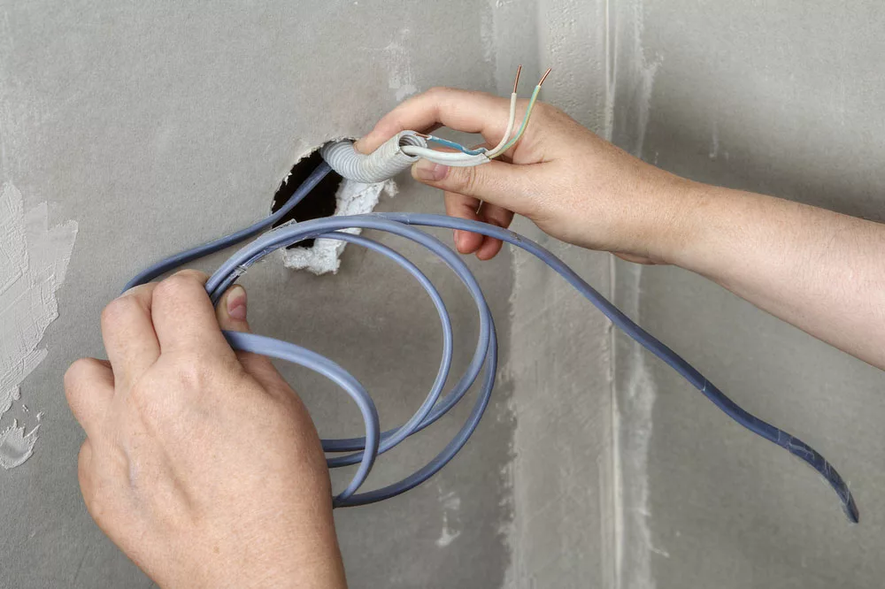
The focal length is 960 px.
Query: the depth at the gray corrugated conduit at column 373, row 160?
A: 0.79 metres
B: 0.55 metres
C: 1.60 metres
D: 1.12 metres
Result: B
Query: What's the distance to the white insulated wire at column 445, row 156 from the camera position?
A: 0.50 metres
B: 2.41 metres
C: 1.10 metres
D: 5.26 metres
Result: A
